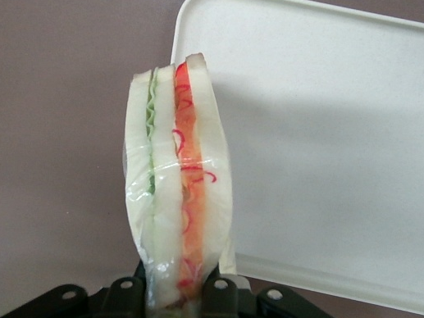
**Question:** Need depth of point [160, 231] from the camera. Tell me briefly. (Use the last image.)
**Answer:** 12.8 centimeters.

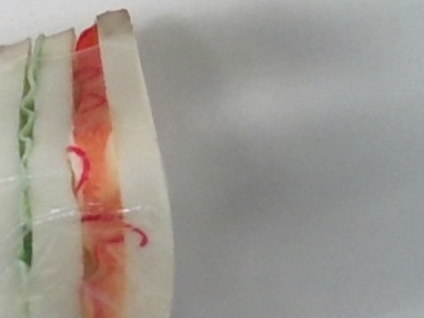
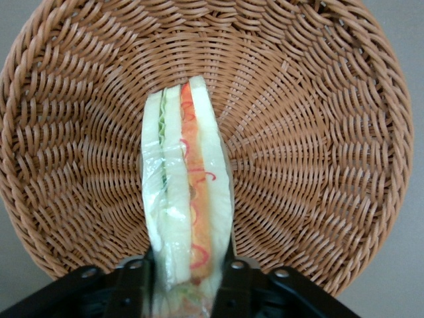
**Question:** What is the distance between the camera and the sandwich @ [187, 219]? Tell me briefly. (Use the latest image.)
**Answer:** Roughly 13.3 centimeters.

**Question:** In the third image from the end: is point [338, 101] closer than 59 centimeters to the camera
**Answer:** Yep

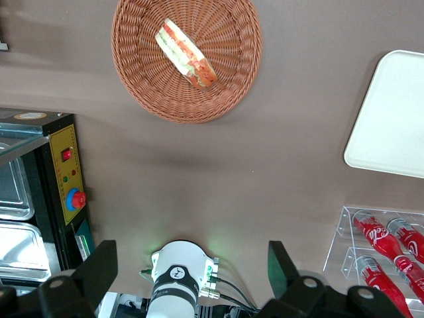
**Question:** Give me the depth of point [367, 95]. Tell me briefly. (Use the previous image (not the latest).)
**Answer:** Around 17.9 centimeters.

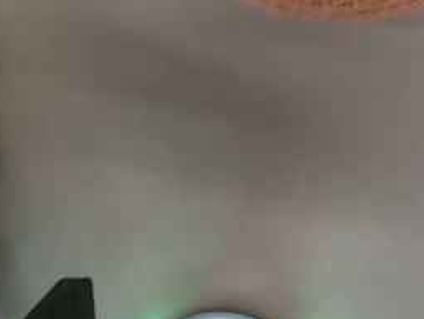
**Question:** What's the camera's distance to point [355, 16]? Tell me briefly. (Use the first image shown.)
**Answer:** Roughly 25.2 centimeters from the viewpoint.

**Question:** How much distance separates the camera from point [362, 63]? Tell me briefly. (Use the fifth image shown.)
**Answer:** Approximately 50.2 centimeters.

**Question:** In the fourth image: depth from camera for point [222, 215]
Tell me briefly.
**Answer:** 71.6 centimeters.

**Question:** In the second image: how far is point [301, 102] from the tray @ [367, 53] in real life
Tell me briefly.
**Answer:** It's about 3.3 centimeters.

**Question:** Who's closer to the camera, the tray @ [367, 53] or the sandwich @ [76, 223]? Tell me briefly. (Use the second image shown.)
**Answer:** It looks like the sandwich is nearer.

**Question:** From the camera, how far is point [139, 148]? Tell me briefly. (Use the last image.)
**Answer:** Somewhere near 61.0 centimeters.

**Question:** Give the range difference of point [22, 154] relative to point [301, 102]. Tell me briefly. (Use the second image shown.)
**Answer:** Approximately -13.1 centimeters.

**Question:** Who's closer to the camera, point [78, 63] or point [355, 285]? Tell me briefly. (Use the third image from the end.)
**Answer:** Point [78, 63], it seems.

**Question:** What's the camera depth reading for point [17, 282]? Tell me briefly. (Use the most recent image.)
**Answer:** 75.5 centimeters, roughly.

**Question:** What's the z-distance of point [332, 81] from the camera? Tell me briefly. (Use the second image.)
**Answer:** 26.6 centimeters from the camera.

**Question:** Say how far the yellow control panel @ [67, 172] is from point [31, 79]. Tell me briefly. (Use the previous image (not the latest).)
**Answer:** Around 23.1 centimeters, point to point.

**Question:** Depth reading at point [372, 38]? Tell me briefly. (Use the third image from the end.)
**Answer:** The camera is 15.9 centimeters from point [372, 38].

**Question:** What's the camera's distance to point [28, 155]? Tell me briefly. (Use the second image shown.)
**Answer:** Approximately 13.5 centimeters.

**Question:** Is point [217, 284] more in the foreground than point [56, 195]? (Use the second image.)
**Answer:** Nope

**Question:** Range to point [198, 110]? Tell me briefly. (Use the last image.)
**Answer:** Maybe 57.0 centimeters.

